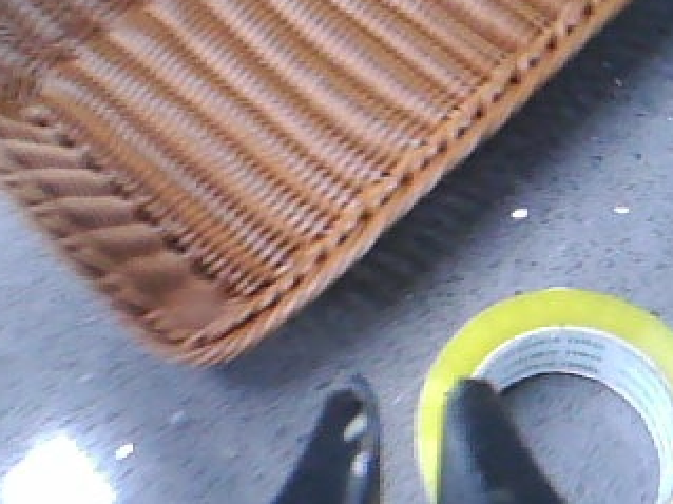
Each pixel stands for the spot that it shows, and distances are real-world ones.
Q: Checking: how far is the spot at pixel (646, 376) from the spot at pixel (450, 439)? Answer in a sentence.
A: The spot at pixel (450, 439) lies at a distance from the spot at pixel (646, 376) of about 308 mm.
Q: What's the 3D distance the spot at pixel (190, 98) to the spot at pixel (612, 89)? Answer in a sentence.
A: Taking depth into account, the spot at pixel (190, 98) and the spot at pixel (612, 89) are 199 mm apart.
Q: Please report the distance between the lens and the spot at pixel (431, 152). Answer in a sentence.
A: The distance between the lens and the spot at pixel (431, 152) is 397 mm.
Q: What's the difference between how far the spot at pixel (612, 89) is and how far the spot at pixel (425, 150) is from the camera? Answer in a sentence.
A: The additional distance from the camera to the spot at pixel (612, 89), beyond the spot at pixel (425, 150), is 74 mm.
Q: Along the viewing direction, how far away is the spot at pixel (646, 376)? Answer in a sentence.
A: In this image, the depth of the spot at pixel (646, 376) is roughly 386 mm.
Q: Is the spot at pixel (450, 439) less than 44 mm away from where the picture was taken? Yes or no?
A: no
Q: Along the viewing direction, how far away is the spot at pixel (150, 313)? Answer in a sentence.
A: Seen from the camera, the spot at pixel (150, 313) lies at a depth of 391 mm.
